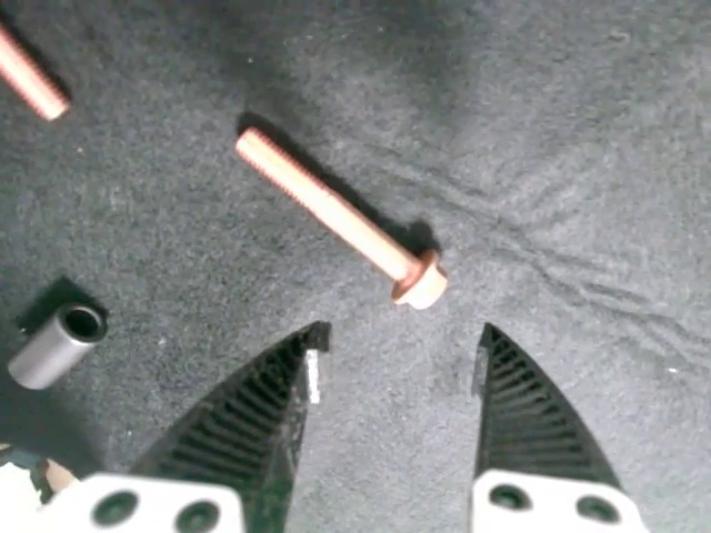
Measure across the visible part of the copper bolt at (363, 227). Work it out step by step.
True size: about 7.9 cm
Opposite edges: (257, 128), (438, 298)
Size in pixels = sqrt((438 - 257)^2 + (298 - 128)^2) = 248 px
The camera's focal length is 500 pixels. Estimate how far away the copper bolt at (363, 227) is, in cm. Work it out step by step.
Distance from the camera = focal length * true size / size in pixels = 500 * 7.9 / 248 = 15.9 cm
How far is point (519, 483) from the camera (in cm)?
7.7
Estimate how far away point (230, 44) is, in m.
0.141
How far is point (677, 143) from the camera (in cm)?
14.9
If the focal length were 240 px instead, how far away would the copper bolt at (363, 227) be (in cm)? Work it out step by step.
Distance from the camera = focal length * true size / size in pixels = 240 * 7.9 / 248 = 7.6 cm
